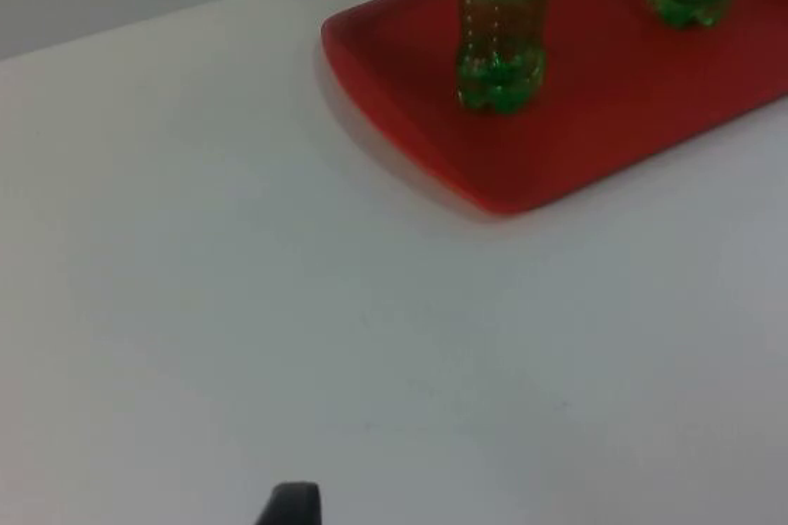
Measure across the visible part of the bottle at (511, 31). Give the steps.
Physical span ≈ 5.3 cm
Opposite edges: (462, 31), (542, 31)
Span in the image = 542 − 462 = 80 px
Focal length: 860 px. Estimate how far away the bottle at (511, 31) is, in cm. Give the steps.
Distance from the camera = focal length × physical span ÷ span in the image = 860 × 5.3 ÷ 80 = 57.0 cm
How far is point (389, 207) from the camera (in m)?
0.565
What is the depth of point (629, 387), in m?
0.463
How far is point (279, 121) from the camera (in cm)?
63.1
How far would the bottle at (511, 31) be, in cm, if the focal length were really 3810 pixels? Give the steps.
Distance from the camera = focal length × physical span ÷ span in the image = 3810 × 5.3 ÷ 80 = 252.4 cm
